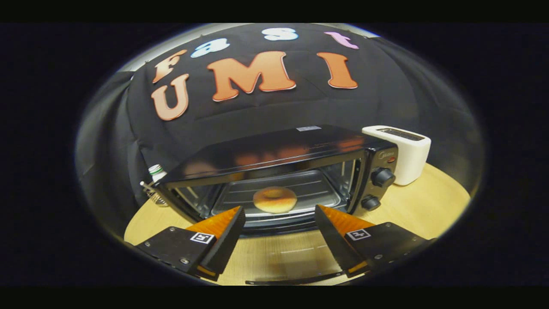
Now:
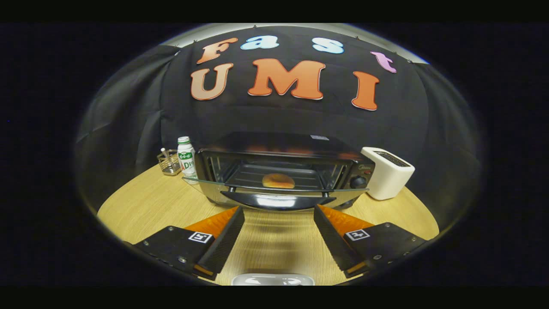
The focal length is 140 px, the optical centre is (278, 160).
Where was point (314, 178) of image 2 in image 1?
[319, 181]
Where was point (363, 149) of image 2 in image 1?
[364, 130]
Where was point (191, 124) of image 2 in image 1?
[171, 147]
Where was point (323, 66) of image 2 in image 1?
[283, 53]
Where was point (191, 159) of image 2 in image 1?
hidden
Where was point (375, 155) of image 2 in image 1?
[381, 134]
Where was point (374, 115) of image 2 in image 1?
[357, 93]
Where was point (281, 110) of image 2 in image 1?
[256, 110]
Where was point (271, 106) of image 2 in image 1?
[244, 108]
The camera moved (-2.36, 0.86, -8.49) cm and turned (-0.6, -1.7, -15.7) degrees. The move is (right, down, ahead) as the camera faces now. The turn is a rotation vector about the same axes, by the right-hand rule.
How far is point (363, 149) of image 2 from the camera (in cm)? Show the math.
In image 1: (364, 130)
Lens distortion: too large to triangulate
Estimated depth ≈ 46.9 cm
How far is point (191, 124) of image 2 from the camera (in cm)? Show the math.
In image 1: (171, 147)
Lens distortion: too large to triangulate
Estimated depth ≈ 73.0 cm
